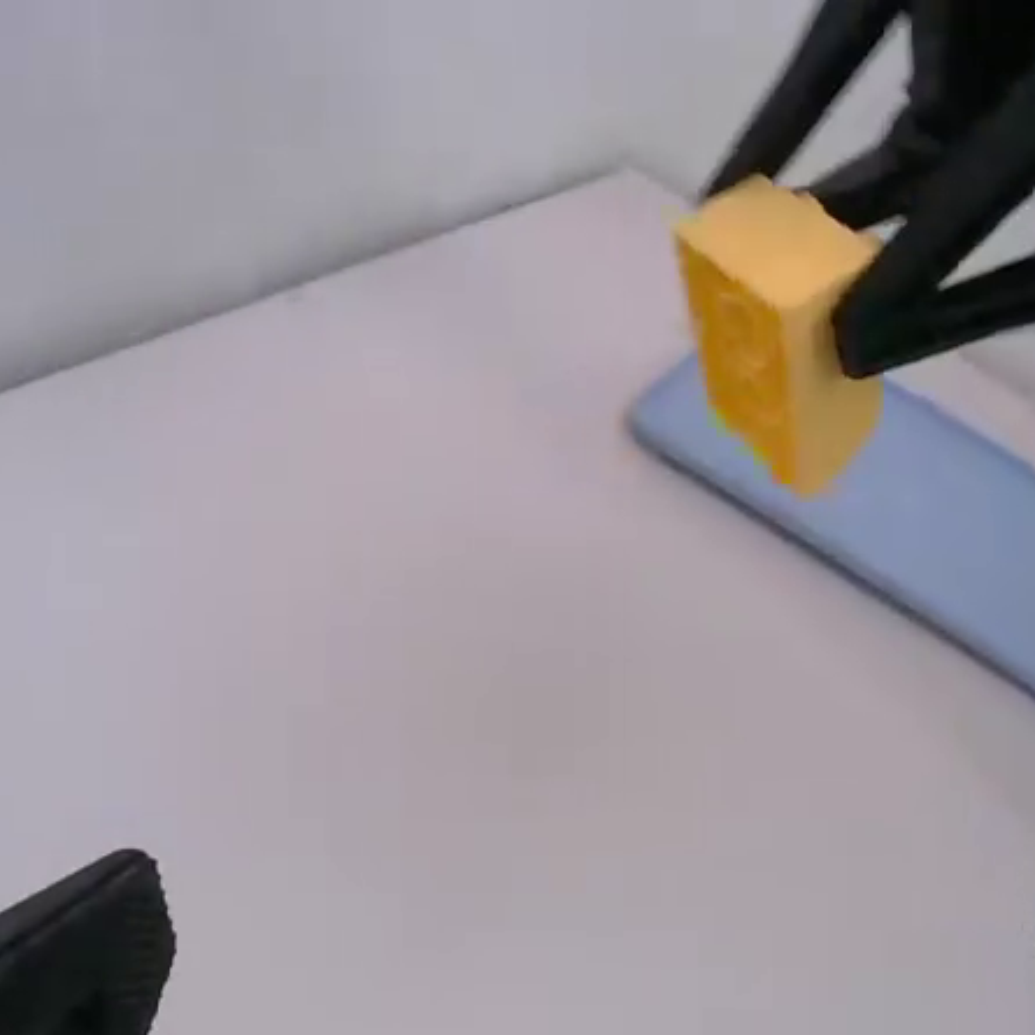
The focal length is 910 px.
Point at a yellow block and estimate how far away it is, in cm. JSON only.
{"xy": [768, 261], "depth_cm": 13.9}
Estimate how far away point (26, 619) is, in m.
0.328
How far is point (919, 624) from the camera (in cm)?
53.7
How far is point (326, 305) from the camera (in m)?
0.545
